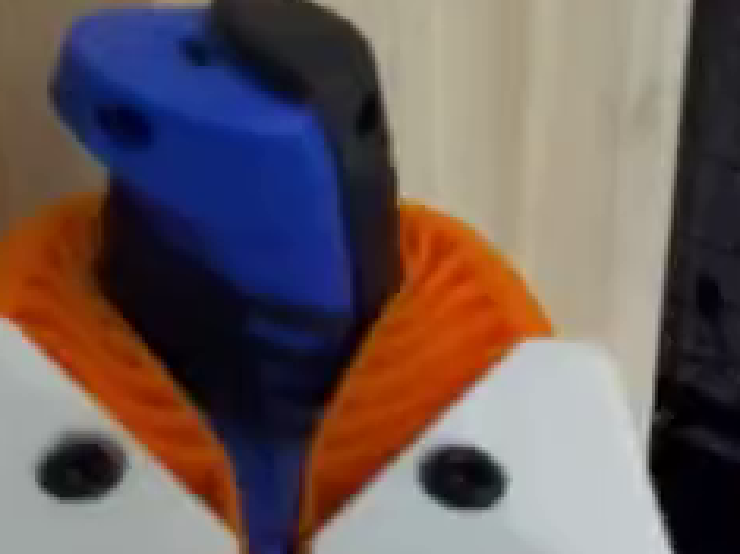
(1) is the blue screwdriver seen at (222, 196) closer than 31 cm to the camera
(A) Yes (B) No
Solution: A
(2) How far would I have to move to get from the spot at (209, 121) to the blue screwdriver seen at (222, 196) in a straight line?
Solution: 1.1 cm
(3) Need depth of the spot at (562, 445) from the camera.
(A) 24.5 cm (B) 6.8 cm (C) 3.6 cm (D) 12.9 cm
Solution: D
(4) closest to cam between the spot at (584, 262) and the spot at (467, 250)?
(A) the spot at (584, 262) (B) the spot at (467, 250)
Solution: B
